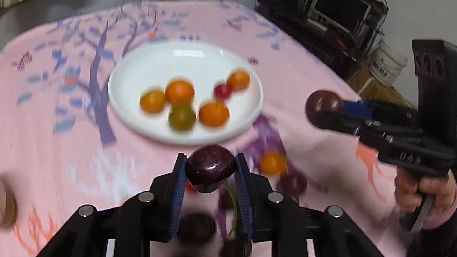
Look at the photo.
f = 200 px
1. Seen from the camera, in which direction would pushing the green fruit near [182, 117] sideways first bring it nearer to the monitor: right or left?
right
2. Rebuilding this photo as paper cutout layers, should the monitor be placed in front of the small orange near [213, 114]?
no
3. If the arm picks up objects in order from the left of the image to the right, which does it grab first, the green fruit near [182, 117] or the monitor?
the green fruit
